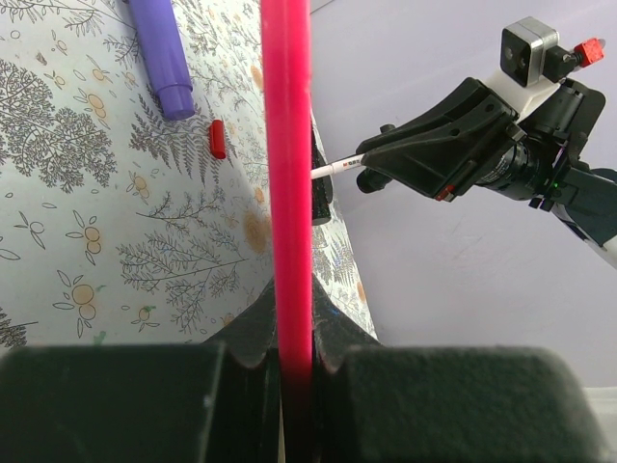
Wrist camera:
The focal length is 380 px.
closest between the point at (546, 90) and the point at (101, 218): the point at (101, 218)
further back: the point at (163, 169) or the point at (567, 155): the point at (567, 155)
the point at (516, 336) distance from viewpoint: 0.68 metres
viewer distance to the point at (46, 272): 0.19 metres
